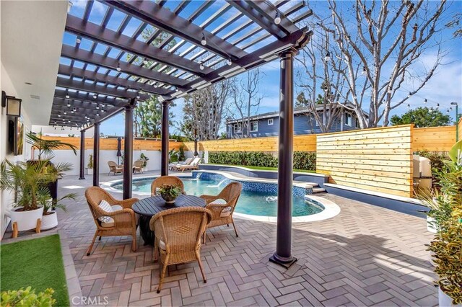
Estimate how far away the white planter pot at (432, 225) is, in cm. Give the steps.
Edge pixels: (430, 216), (432, 232)
True size ≈ 30.3 cm
Apparent size = √((432 − 430)² + (232 − 216)²) = 16 px
Focal length ≈ 210 px
Distance from the camera = focal length × true size ÷ apparent size = 210 × 30.3 ÷ 16 = 397.7 cm
